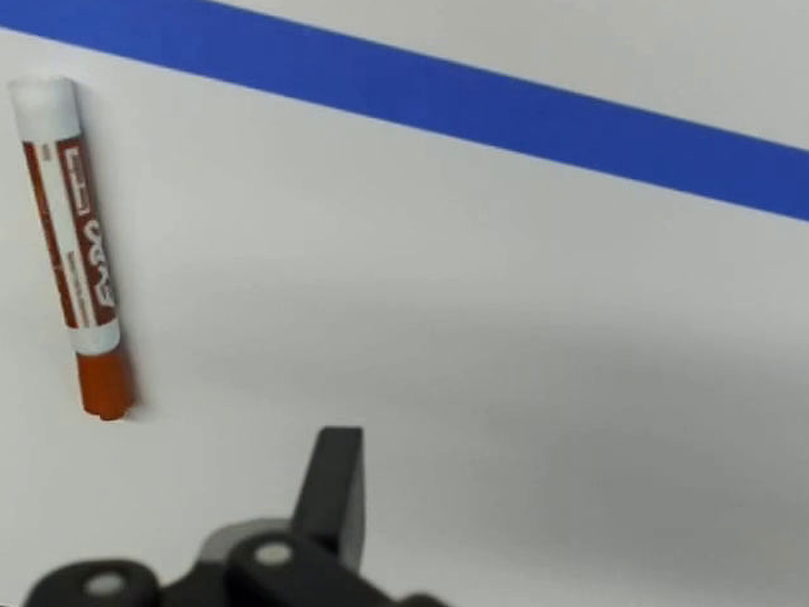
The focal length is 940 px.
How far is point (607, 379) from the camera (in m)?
0.372
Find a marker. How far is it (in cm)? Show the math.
Pixel: (74, 247)
Edge pixels: (41, 79), (109, 421)
Size in the image = sqrt((109 - 41)**2 + (421 - 79)**2) = 349 px
True size ~ 12.6 cm
Depth = focal length * true size / size in the image = 940 * 12.6 / 349 = 33.9 cm
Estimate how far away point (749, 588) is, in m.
0.423
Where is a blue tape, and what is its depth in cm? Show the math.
Pixel: (428, 83)
Edge pixels: (414, 127), (432, 56)
Size in the image = sqrt((432 - 414)**2 + (127 - 56)**2) = 73 px
True size ~ 2.4 cm
Depth = focal length * true size / size in the image = 940 * 2.4 / 73 = 30.9 cm
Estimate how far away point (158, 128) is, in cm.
32.1
